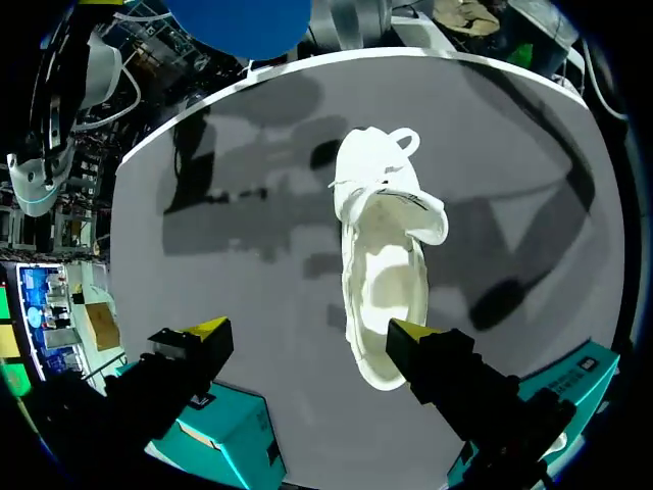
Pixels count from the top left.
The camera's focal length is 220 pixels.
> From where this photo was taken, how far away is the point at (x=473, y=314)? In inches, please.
The camera is 9.3 inches from the point at (x=473, y=314).
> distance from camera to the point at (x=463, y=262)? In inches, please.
That's 9.6 inches.
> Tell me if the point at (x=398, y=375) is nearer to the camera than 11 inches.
yes
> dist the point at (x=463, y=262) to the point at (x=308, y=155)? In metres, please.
Approximately 0.270 metres.
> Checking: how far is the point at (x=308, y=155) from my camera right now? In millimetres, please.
Looks like 304 millimetres.
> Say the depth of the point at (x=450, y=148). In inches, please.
That's 9.9 inches.
